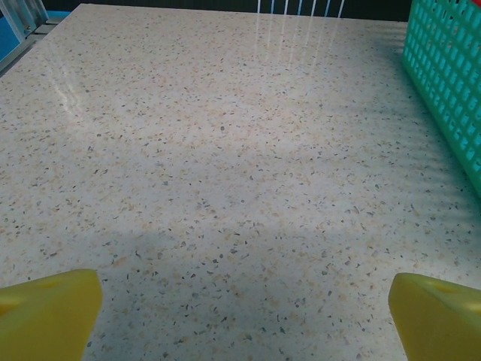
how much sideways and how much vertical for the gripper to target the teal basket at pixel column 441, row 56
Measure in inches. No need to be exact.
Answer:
Right 6 inches, up 2 inches.
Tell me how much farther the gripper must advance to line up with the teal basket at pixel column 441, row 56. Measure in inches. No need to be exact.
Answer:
About 7 inches.
